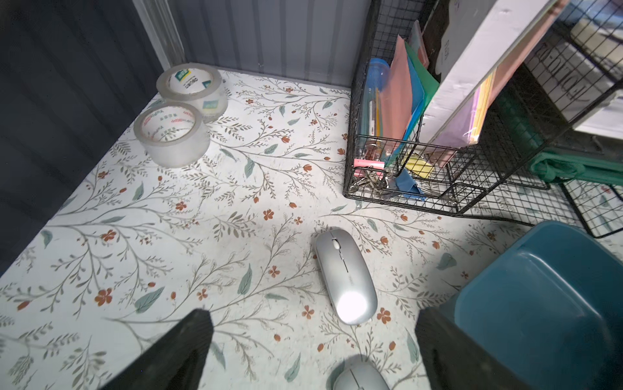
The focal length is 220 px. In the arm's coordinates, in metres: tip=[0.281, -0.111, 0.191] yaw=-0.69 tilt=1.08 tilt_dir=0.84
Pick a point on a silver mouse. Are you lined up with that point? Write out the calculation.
Silver mouse: at (347, 273)
Where the gripper would land if lowered straight down: (297, 343)
Offset right in the image ≈ 0.057 m
Offset up in the image ≈ 0.066 m
Image right, in the arm's axes = (cos(yaw), sin(yaw)) = (cos(-0.69), sin(-0.69)) = (0.771, -0.637)
Image up, in the arm's axes = (-sin(yaw), cos(yaw)) = (0.637, 0.771)
Move = offset right · image right + offset up · image up = 0.057 · (0.771, -0.637) + 0.066 · (0.637, 0.771) = (0.086, 0.015) m
Goal = tip + move = (0.281, -0.111) + (0.086, 0.015) = (0.367, -0.096) m
Distance to move = √(0.086² + 0.015²) = 0.087 m
Lined up (within 0.02 m)? 0.087 ≥ 0.02, so no
